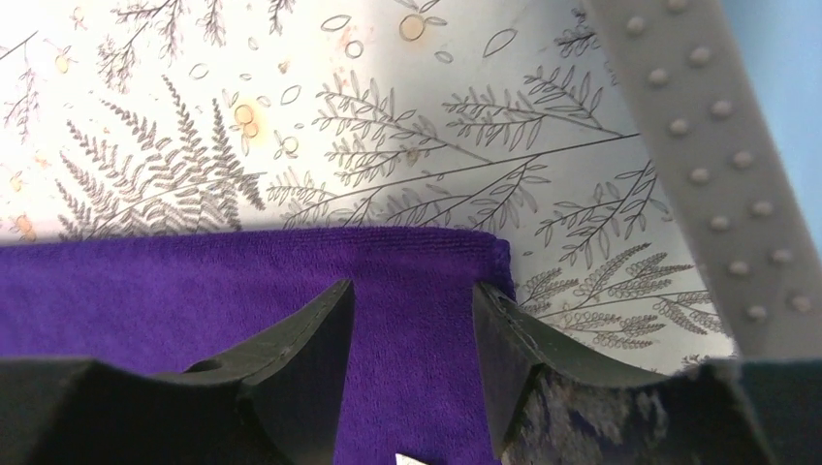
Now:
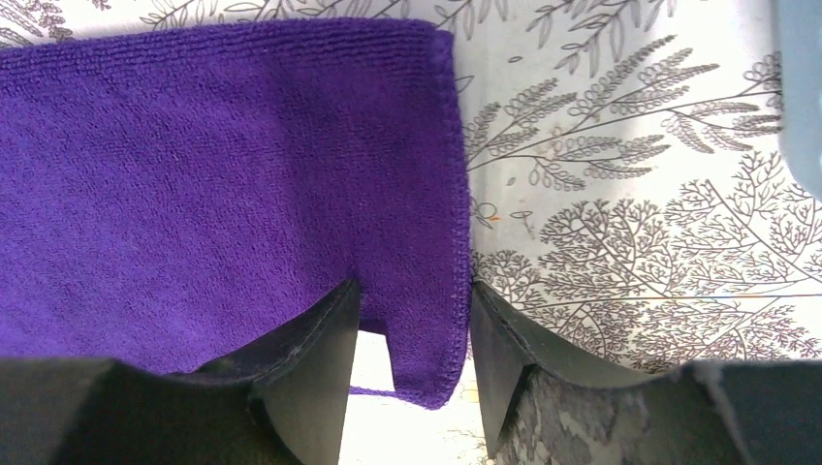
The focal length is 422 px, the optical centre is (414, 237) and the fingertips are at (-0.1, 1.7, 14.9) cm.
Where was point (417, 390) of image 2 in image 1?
out of view
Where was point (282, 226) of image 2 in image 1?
[372, 365]
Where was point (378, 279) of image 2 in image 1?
[445, 419]
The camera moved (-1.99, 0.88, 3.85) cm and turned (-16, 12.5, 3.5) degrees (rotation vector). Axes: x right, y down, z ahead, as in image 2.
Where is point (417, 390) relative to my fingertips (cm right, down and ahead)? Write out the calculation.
Match in image 1: out of view, so can't triangulate
Estimated depth ≈ 17.4 cm
Right of the camera = (x - centre x) * depth / focal length = (417 - 414) * 17.4 / 422 = 0.1 cm
Down from the camera = (y - centre y) * depth / focal length = (390 - 237) * 17.4 / 422 = 6.3 cm
From the fingertips = (right, down, depth) - fingertips = (0.1, 6.3, 17.4) - (-0.1, 1.7, 14.9) = (0.2, 4.6, 2.5) cm
Between the fingers? no
